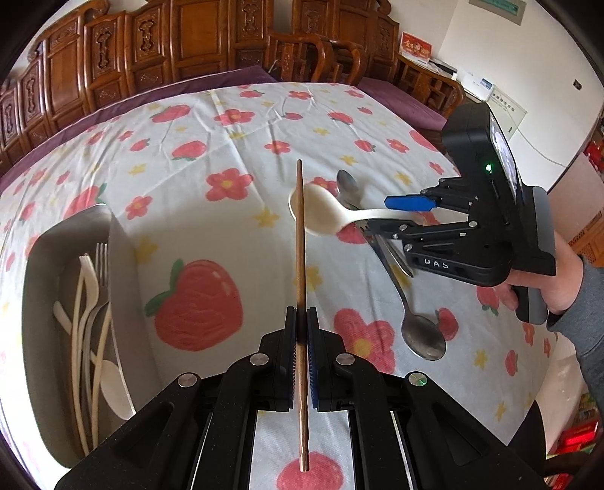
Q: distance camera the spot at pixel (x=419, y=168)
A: The camera is 33.1 centimetres from the spot at pixel (x=419, y=168).
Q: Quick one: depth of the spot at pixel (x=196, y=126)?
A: 30.3 centimetres or so.
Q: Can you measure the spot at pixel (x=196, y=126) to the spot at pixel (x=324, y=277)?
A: I'd say 31.3 centimetres.
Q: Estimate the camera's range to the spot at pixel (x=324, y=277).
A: It's 20.1 centimetres away.
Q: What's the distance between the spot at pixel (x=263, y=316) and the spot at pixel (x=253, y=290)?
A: Around 2.3 centimetres.
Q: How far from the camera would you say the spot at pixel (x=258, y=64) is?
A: Roughly 81.4 centimetres from the viewpoint.
